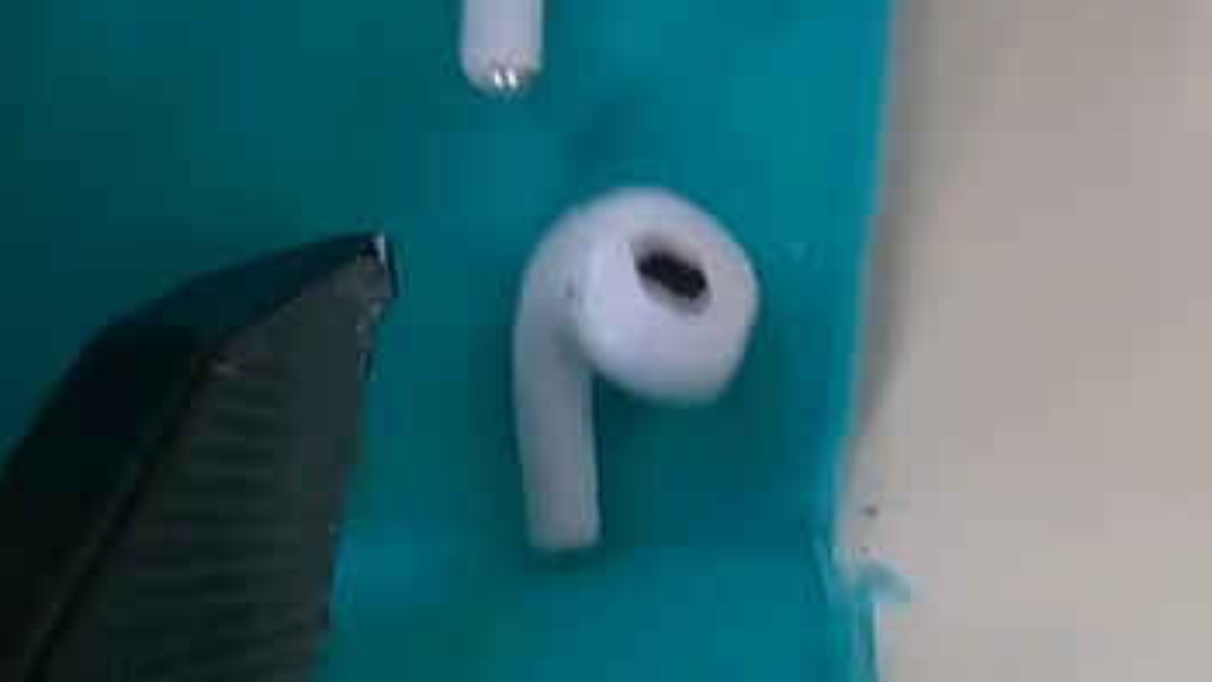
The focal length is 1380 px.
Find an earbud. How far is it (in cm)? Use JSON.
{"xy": [642, 295], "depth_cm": 11.0}
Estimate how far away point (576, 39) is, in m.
0.118
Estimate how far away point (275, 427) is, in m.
0.080
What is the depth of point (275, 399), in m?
0.080
